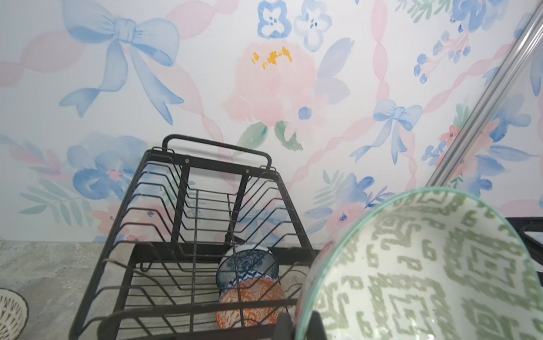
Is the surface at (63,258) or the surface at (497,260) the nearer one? The surface at (497,260).
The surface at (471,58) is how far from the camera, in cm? ~55.7 cm.
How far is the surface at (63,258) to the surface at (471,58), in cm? ~93.7 cm.
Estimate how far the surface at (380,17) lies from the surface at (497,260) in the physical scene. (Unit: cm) ~50.2 cm.
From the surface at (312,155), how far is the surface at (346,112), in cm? ~11.9 cm.
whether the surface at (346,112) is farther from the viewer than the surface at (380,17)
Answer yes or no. Yes.
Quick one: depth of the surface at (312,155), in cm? ~58.6 cm.
